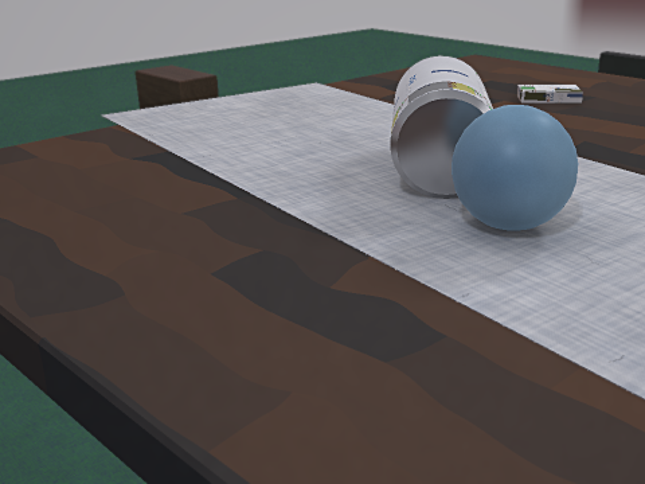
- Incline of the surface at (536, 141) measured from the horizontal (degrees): 50 degrees
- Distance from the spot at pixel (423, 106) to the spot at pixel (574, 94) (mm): 303 millimeters
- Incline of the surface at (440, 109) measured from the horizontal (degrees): 90 degrees
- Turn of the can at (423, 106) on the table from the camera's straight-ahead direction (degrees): 7 degrees
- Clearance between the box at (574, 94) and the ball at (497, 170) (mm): 273 millimeters
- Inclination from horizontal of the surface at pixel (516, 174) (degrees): 77 degrees
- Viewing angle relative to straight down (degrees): 67 degrees
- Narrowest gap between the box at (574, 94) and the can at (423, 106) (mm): 151 millimeters
